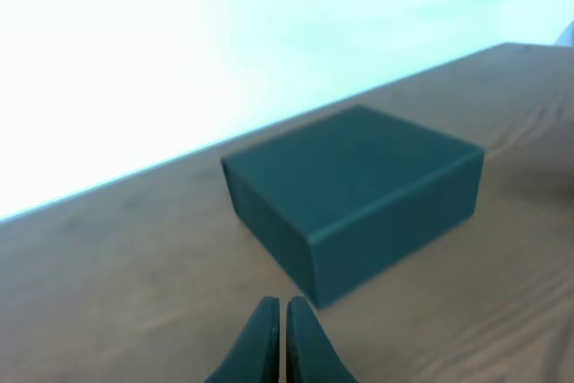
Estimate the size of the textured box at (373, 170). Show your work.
True span ≈ 21.4 cm
Edge pixels: (260, 241), (435, 132)
Apparent span = √((435 - 260)² + (241 - 132)²) = 206 px
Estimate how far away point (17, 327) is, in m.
0.335
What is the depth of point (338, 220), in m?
0.267
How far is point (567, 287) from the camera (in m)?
0.279
